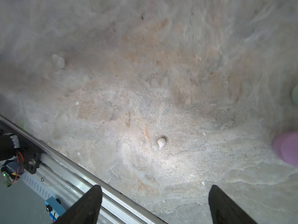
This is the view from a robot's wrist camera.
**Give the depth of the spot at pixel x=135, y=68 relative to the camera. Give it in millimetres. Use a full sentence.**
The distance from the camera to the spot at pixel x=135, y=68 is 249 mm.

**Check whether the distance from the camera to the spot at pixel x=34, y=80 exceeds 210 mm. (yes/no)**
Yes.

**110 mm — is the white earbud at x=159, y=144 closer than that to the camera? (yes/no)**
No.

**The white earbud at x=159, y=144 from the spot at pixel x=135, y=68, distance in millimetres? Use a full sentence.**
The distance separating the white earbud at x=159, y=144 and the spot at pixel x=135, y=68 is roughly 143 mm.

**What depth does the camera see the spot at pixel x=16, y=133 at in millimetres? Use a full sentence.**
The spot at pixel x=16, y=133 has a depth from the camera of 365 mm.

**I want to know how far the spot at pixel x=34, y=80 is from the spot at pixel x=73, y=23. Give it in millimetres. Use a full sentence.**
The distance of the spot at pixel x=34, y=80 from the spot at pixel x=73, y=23 is about 175 mm.

